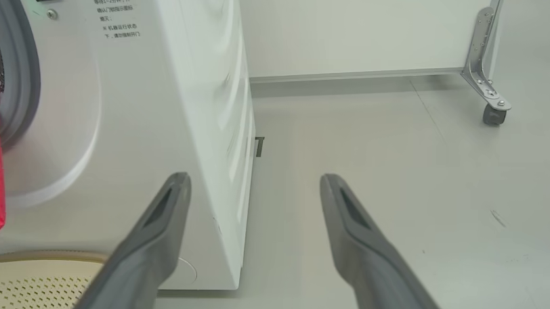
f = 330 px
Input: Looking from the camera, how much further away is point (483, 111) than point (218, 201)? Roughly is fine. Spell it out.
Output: Four hundred eighty-two millimetres
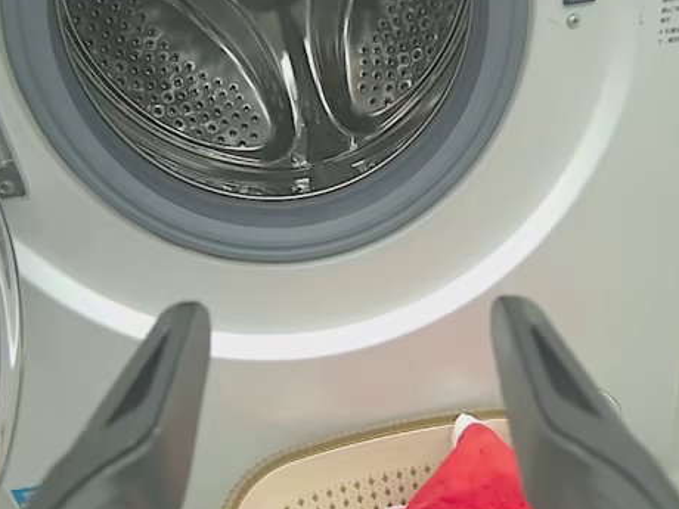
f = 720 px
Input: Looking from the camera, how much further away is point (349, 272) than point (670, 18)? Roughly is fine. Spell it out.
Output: Ninety-three millimetres
